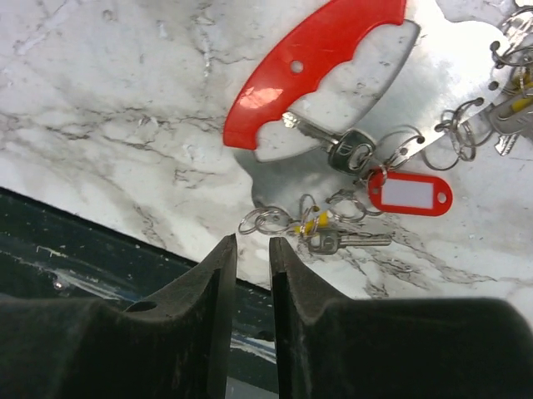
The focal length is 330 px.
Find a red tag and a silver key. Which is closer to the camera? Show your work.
Red tag: pixel (405, 193), depth ≈ 18.0 cm
Silver key: pixel (328, 240), depth ≈ 21.4 cm
Depths: 18.0 < 21.4
Closer: red tag
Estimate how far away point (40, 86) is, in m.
0.20
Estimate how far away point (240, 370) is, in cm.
31.2
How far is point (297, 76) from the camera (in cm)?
16.4
